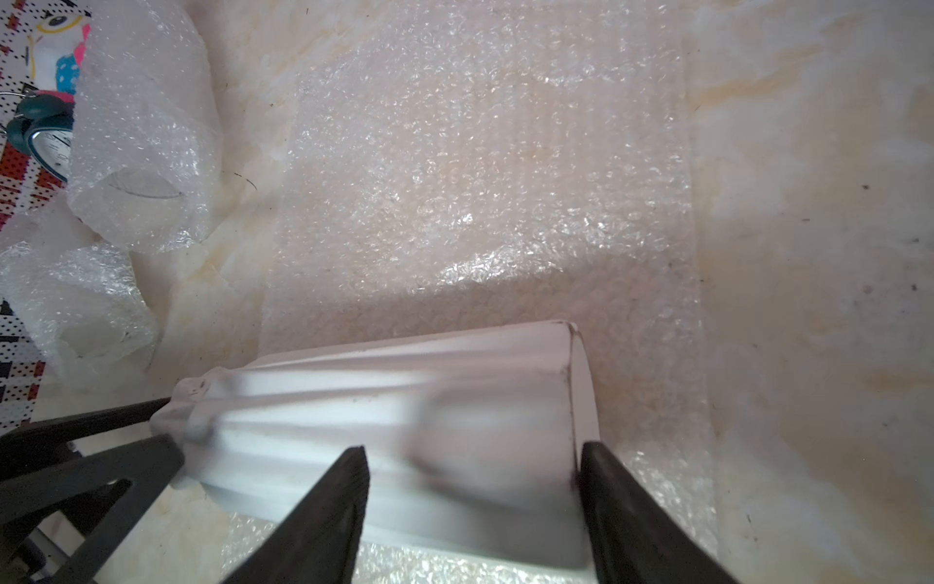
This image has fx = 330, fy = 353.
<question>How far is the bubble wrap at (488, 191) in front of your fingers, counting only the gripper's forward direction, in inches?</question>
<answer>6.0 inches</answer>
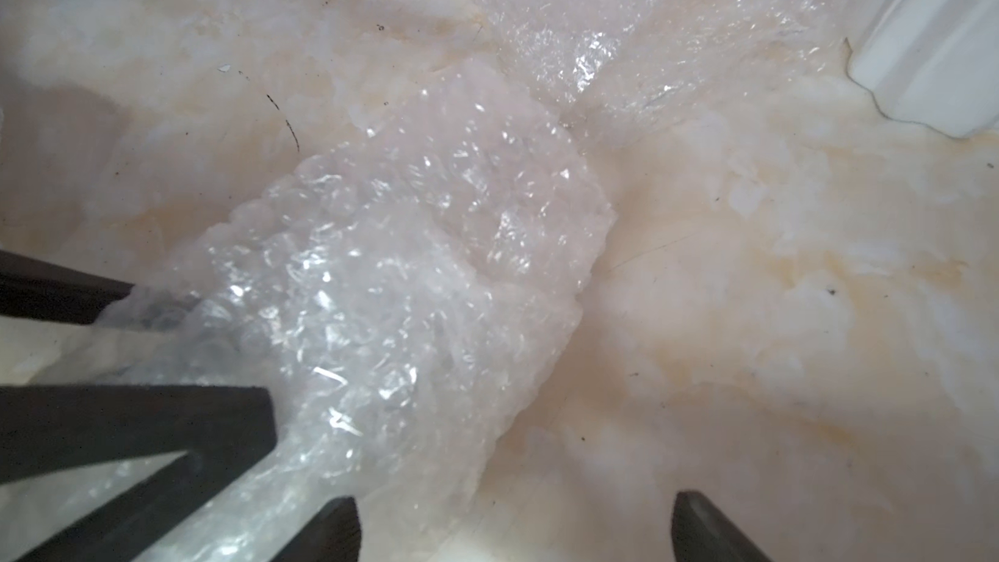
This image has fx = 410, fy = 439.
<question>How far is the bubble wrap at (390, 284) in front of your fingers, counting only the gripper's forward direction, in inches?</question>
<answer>1.2 inches</answer>
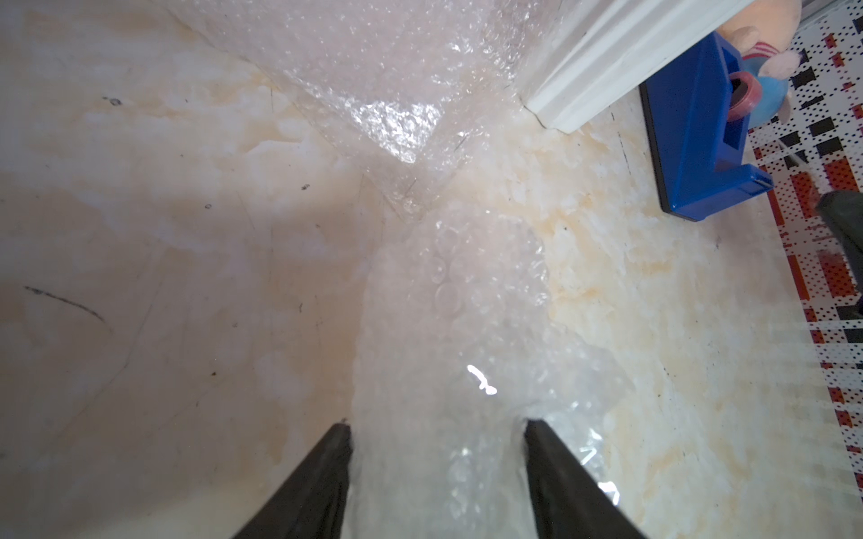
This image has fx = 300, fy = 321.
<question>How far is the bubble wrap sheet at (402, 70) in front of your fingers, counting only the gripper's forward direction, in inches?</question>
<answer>4.7 inches</answer>
